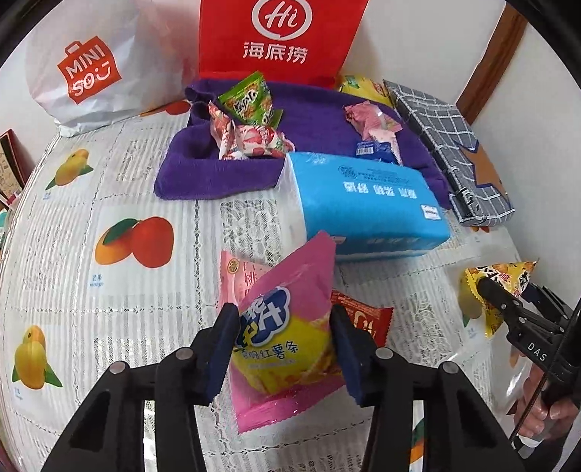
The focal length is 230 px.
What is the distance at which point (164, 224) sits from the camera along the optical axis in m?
0.192

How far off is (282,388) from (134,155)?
0.940 feet

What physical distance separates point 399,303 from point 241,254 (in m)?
0.156

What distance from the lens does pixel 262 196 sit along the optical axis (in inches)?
9.05

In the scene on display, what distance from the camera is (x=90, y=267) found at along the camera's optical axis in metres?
0.153

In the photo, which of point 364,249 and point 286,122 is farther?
point 286,122

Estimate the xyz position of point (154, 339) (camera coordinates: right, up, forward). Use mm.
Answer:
(-102, -76, 141)

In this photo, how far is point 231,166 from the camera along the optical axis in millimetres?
199

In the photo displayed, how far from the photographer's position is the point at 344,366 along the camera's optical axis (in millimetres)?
83

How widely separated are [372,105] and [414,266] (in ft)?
0.810

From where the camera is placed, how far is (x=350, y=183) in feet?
0.587

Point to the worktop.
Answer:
[58, 259]

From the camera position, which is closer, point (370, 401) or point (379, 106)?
point (370, 401)

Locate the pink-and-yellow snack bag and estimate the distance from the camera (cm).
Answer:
(287, 343), 9.5 cm

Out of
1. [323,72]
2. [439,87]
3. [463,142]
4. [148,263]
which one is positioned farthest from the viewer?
[439,87]

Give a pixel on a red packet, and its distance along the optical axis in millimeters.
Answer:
[363, 320], 163 millimeters

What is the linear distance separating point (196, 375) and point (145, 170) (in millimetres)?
237

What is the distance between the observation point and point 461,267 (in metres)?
0.249

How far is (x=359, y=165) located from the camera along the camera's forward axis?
7.69 inches

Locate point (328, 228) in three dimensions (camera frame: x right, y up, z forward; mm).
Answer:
(26, 5, 157)

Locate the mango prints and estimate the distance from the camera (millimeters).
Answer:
(134, 244), 175 millimeters
